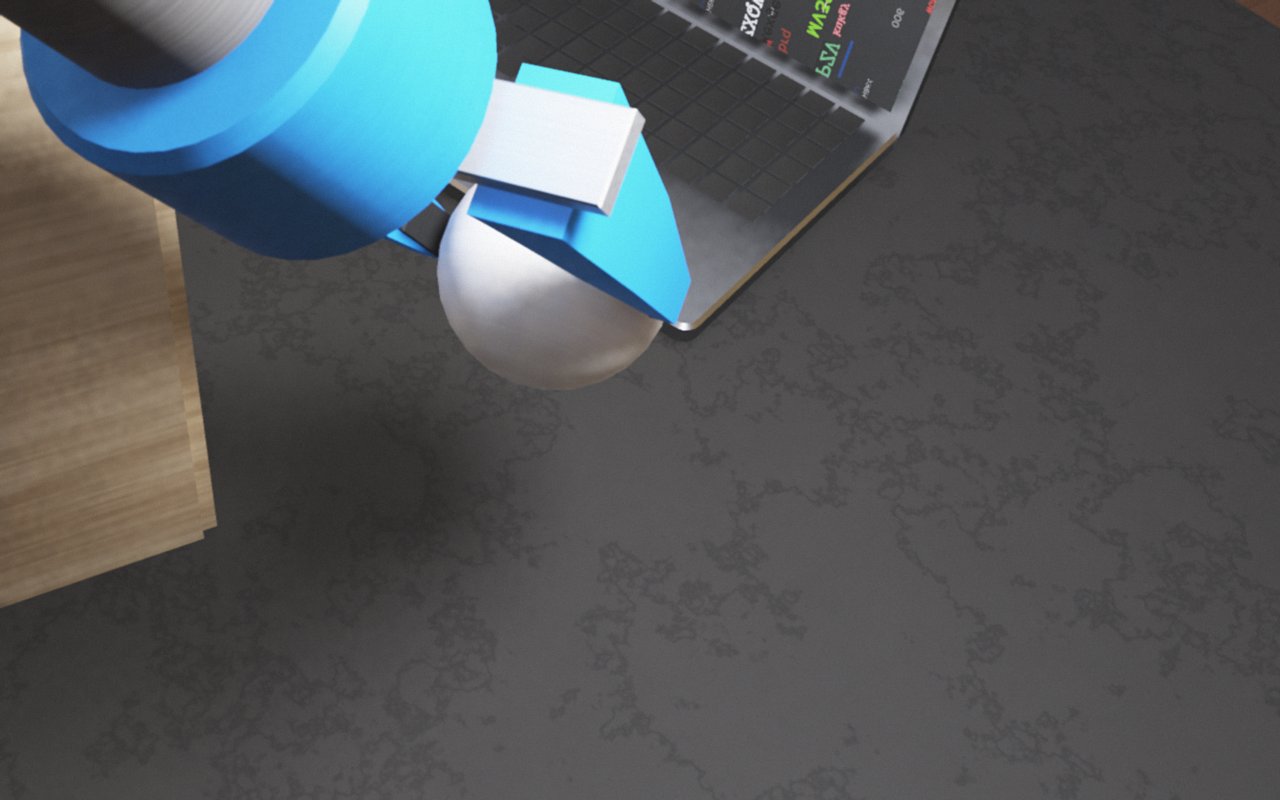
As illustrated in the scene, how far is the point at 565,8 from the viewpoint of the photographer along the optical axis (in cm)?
78.2

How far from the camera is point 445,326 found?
635 mm

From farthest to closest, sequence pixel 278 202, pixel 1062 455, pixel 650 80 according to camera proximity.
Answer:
1. pixel 650 80
2. pixel 1062 455
3. pixel 278 202

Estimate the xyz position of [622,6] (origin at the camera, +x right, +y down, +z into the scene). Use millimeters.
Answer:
(-10, -219, 791)

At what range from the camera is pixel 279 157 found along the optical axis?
9.55 inches

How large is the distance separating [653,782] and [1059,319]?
0.327 m

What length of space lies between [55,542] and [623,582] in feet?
0.689

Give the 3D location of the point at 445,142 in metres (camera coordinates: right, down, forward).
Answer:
(-0.037, -0.049, 0.269)

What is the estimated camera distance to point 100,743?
1.603 feet

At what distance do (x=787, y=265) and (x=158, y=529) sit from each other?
0.321 metres

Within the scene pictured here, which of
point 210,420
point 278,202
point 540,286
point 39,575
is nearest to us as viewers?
point 278,202

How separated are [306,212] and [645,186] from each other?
0.269 feet

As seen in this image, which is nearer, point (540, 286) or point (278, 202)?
point (278, 202)

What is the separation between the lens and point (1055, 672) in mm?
565

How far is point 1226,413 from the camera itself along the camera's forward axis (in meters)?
0.673

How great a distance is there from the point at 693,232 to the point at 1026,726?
0.901 feet

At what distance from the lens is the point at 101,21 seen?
0.218 meters

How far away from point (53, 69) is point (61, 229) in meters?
0.166

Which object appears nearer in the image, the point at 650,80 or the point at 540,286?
the point at 540,286

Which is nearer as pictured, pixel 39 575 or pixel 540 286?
pixel 540 286

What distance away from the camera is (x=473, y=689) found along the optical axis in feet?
1.715

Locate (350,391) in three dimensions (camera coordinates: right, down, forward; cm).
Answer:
(-12.3, -0.4, 60.3)

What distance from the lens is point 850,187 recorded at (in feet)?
2.399
